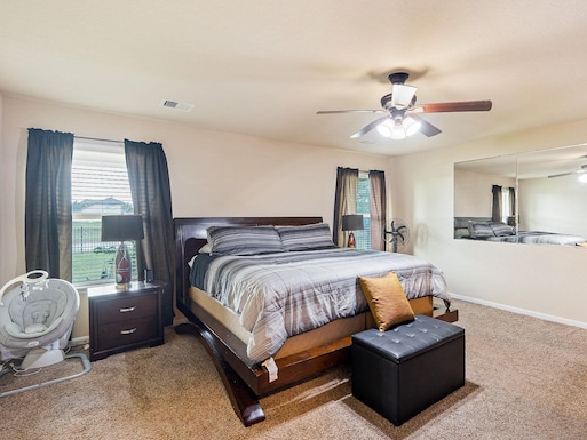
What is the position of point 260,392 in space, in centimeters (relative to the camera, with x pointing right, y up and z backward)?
(-20, -108, -205)

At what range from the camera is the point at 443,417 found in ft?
6.51

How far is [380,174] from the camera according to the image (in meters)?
5.79

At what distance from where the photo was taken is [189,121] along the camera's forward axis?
3942 millimetres

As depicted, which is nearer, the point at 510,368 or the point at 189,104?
the point at 510,368

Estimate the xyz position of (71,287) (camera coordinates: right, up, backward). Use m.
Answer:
(-1.93, -0.59, -3.02)

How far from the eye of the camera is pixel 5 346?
2635mm

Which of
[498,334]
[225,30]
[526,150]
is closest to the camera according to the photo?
[225,30]

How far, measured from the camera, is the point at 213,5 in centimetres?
178

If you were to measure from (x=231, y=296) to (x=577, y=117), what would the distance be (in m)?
4.10

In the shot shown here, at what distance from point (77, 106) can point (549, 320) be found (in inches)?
229

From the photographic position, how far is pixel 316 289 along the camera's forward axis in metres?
2.42

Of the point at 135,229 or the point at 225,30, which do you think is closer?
the point at 225,30

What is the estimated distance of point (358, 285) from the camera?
2623 millimetres

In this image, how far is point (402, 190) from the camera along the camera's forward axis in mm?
5787

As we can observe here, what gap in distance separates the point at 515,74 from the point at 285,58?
1.79 metres

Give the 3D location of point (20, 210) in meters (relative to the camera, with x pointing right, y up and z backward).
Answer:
(-2.57, 0.08, -3.31)

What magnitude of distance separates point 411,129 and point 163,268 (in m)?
3.00

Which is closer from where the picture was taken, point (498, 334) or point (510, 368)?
point (510, 368)

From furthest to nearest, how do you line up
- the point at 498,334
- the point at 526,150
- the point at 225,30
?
1. the point at 526,150
2. the point at 498,334
3. the point at 225,30

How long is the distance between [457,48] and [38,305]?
151 inches

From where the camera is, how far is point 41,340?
2.72 meters

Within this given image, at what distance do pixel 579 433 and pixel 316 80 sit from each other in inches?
117
